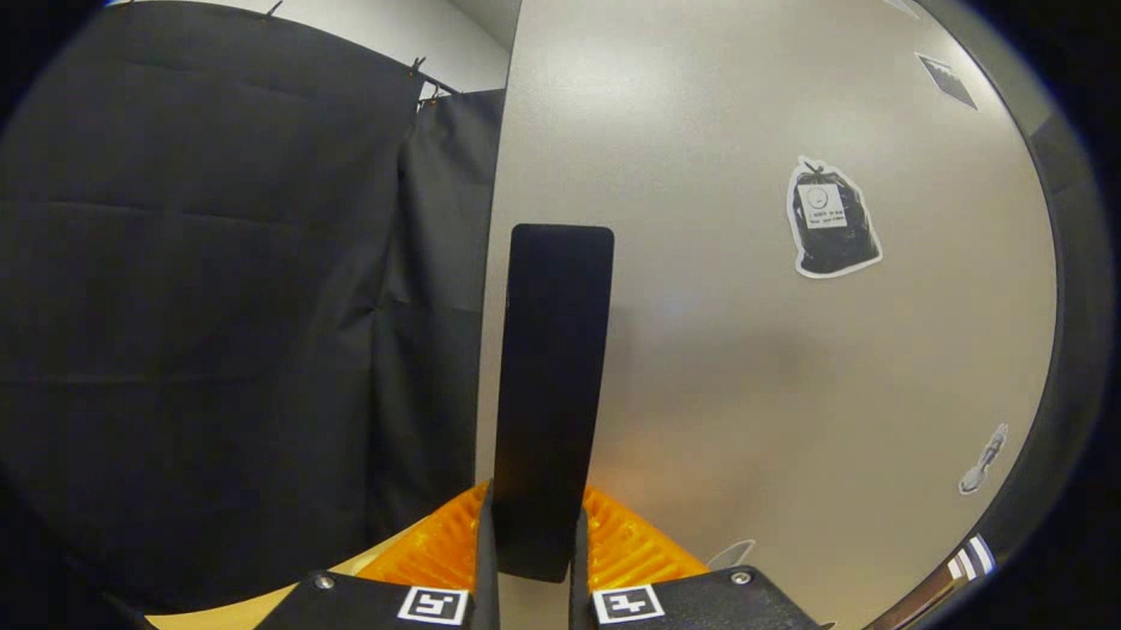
- Let me know whether the door handle at (554, 378) exceeds 51 mm in width. Reply YES or NO.
- NO
- Range to the cabinet door at (757, 235) in mm?
- 133 mm
